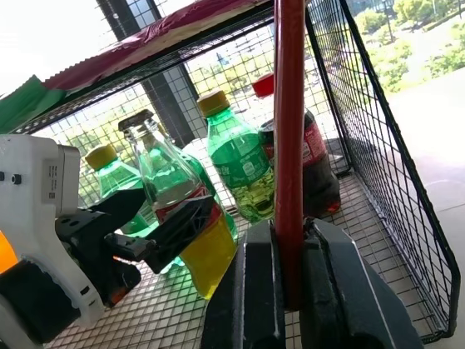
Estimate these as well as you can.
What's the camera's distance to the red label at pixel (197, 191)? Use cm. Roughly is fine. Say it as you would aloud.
twenty-seven centimetres

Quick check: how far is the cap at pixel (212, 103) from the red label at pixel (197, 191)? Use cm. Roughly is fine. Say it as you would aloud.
eleven centimetres

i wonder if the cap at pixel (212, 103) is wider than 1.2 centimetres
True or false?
true

